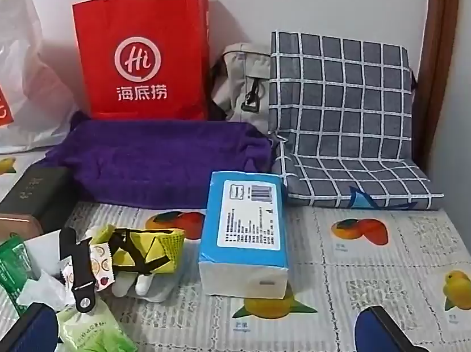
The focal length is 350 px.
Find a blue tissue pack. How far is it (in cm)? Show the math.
Pixel: (242, 241)
Edge pixels: (202, 234), (285, 234)
Apparent size = 285 − 202 = 83 px
True size ≈ 8.7 cm
Distance from the camera = focal length × true size ÷ apparent size = 350 × 8.7 ÷ 83 = 36.7 cm
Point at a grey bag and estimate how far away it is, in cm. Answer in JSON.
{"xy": [242, 70], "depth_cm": 59.0}
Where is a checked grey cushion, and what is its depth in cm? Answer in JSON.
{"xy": [340, 96], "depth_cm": 53.6}
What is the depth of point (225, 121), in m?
0.681
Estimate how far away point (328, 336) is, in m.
0.320
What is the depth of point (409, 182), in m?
0.483
